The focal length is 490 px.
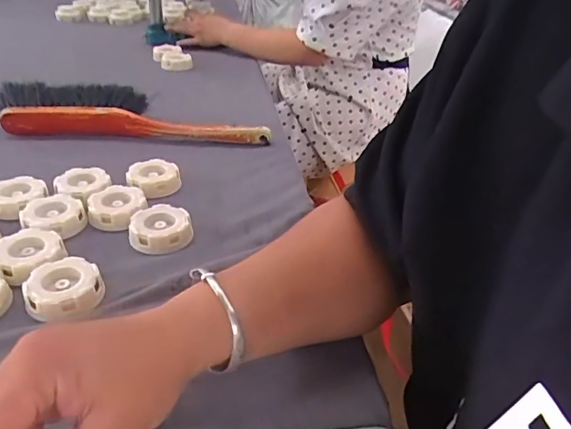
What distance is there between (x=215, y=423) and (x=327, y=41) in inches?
30.51

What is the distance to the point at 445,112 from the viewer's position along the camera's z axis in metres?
0.282

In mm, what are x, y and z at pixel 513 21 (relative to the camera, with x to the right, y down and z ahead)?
(113, -96, 249)

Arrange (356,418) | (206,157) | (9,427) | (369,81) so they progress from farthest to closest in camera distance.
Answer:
(369,81) > (206,157) > (356,418) > (9,427)

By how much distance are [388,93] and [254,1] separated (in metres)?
0.887

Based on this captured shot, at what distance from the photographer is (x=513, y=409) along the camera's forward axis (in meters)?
0.256

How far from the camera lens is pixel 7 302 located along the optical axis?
1.327ft

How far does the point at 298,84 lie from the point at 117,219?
0.733m

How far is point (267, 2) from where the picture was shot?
6.062 ft

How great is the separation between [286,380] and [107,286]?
0.189m

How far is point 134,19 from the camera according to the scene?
3.972ft

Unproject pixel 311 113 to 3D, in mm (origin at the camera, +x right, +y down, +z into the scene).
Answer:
(57, -221, 1085)

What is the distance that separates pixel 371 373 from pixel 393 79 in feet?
2.720

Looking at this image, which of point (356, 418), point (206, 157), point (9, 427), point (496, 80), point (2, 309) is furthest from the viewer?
point (206, 157)

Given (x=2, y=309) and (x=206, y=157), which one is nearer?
(x=2, y=309)

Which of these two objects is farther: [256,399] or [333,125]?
[333,125]

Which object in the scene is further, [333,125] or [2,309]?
[333,125]

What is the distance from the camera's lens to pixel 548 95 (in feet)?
0.783

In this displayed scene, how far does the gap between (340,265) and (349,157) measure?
0.791 metres

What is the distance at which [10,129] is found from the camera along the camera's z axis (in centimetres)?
65.0

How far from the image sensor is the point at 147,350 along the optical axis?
0.258m

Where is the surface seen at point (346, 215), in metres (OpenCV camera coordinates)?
(0.050, 0.001, 0.408)

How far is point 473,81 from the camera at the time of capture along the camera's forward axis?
26.6 centimetres
